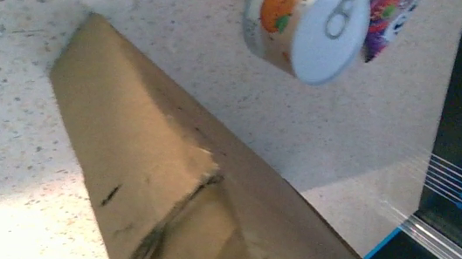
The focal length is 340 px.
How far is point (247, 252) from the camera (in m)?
0.11
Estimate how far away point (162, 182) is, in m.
0.12
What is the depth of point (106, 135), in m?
0.15
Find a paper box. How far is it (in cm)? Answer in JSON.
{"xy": [198, 218], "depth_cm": 11.5}
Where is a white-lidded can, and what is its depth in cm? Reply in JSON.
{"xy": [306, 20], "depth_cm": 22.8}
